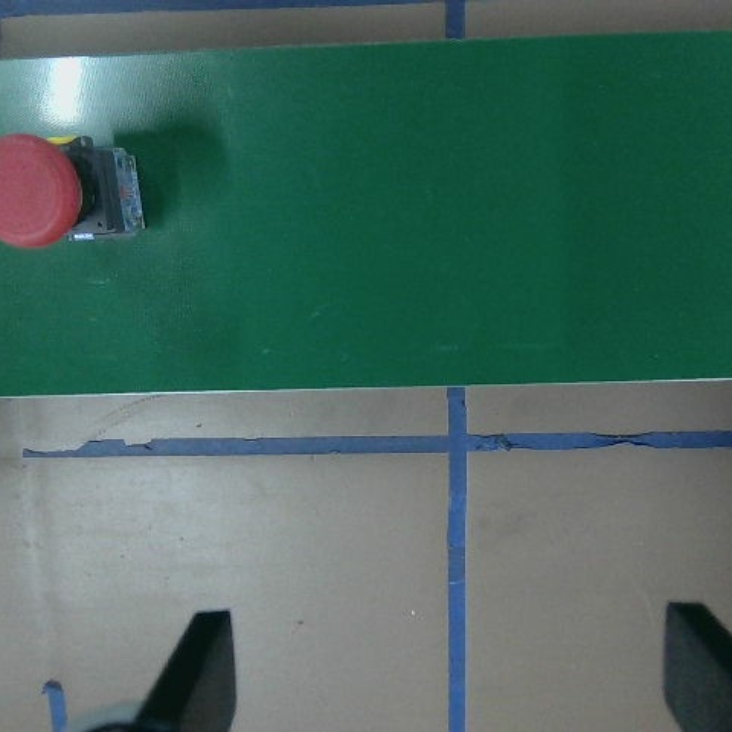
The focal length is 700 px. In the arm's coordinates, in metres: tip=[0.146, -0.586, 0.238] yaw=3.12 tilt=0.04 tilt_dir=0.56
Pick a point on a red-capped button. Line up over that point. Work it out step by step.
Red-capped button: pixel (25, 183)
Where the gripper would land: (428, 420)
Error right in the image ≈ -0.144 m
Error up in the image ≈ 0.115 m
Image right, in the arm's axes = (cos(yaw), sin(yaw)) = (cos(3.12), sin(3.12)) = (-1.000, 0.022)
Image up, in the arm's axes = (-sin(yaw), cos(yaw)) = (-0.022, -1.000)
Move = error right × image right + error up × image up = -0.144 × (-1.000, 0.022) + 0.115 × (-0.022, -1.000) = (0.141, -0.118) m
New position = tip + move = (0.146, -0.586) + (0.141, -0.118) = (0.287, -0.704) m
Distance to move = √(0.141² + (-0.118)²) = 0.184 m
Already lined up (within 0.02 m)? 0.184 ≥ 0.02, so no
